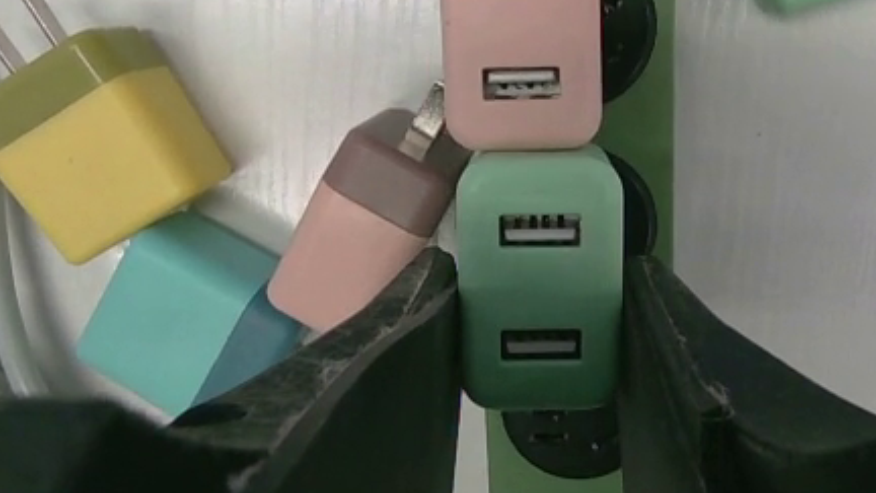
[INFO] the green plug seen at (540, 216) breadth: 1 inch.
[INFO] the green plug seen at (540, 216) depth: 5 inches.
